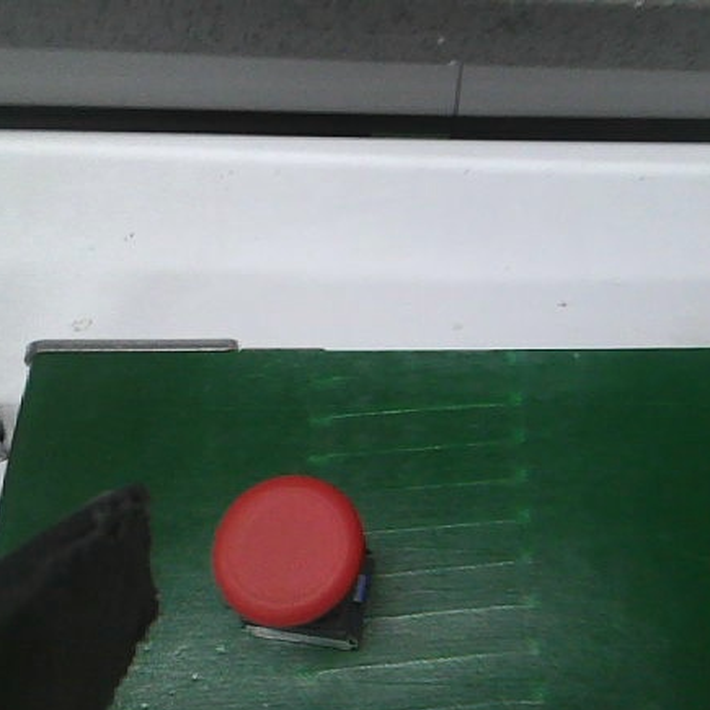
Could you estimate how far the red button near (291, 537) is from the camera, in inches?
Looks like 8.9 inches.

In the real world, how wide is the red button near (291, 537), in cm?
The red button near (291, 537): about 4.3 centimeters.

